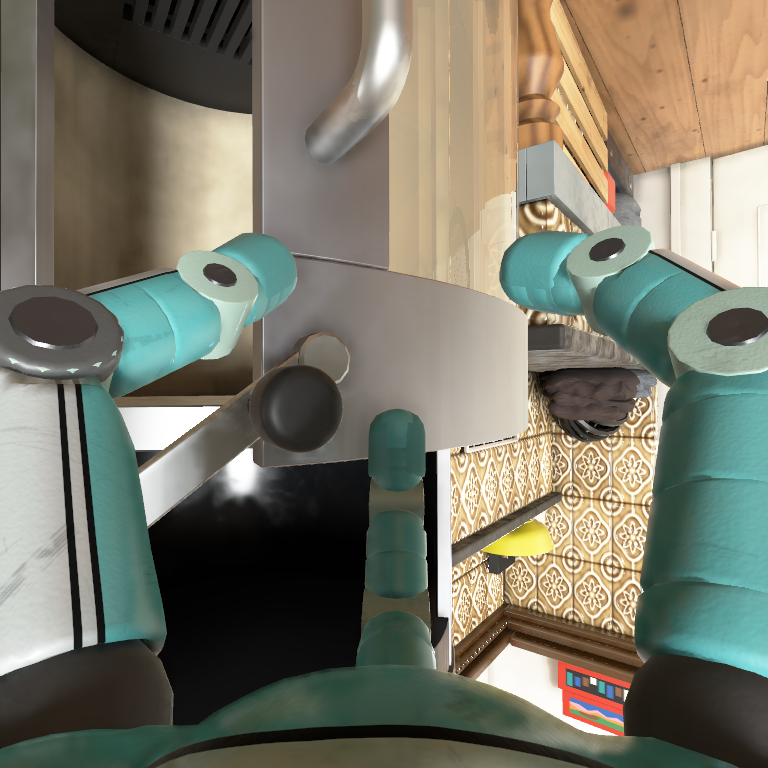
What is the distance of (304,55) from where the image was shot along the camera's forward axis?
0.547 ft

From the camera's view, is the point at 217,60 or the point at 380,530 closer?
the point at 380,530

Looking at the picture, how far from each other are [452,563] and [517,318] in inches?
40.89

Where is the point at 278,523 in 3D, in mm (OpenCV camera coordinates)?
(-168, 222, 787)

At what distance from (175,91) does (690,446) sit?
33.54 inches

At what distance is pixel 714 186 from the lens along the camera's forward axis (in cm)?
164.7

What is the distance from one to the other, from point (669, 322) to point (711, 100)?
5.504 feet

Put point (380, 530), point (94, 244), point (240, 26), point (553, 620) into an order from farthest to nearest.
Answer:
point (553, 620)
point (94, 244)
point (240, 26)
point (380, 530)

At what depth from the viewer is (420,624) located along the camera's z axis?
124 mm

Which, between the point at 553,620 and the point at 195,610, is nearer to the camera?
the point at 195,610

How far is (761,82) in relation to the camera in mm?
1248

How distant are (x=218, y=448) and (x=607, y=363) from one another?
1.208 meters

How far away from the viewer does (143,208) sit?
2.289ft

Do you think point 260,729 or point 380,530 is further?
point 380,530

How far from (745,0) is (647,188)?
0.816 metres

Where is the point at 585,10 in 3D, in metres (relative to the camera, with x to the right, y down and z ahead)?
(0.410, -0.761, 1.007)

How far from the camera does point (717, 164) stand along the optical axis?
164.2 cm

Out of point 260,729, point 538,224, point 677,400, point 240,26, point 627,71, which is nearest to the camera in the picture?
point 260,729

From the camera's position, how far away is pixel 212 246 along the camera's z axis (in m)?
0.755

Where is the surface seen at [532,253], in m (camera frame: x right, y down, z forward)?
(0.033, -0.029, 0.110)

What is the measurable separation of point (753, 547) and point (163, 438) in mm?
327

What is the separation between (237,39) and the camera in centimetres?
60.8

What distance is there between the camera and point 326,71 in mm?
171
